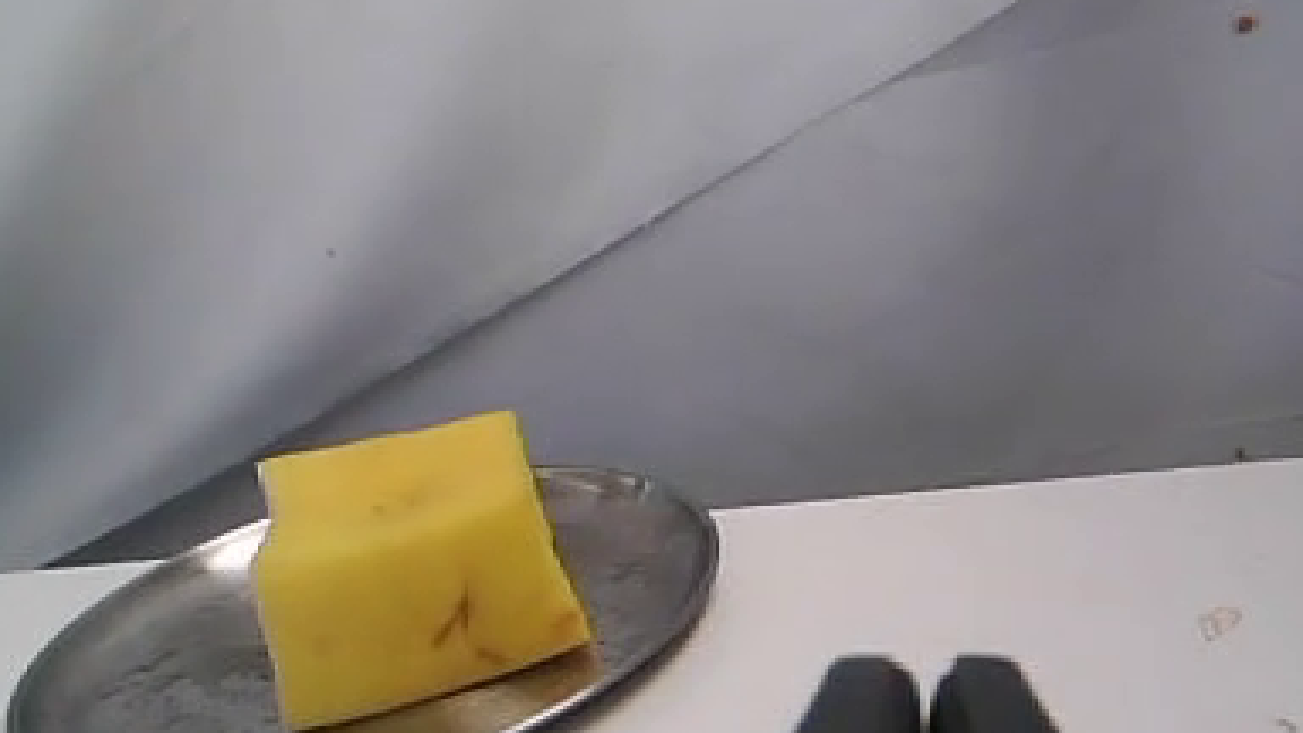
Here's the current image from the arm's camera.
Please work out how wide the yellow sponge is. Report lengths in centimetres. ~10.1 centimeters
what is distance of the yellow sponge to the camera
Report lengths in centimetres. ~59.3 centimeters
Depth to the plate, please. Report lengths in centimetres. ~62.5 centimeters
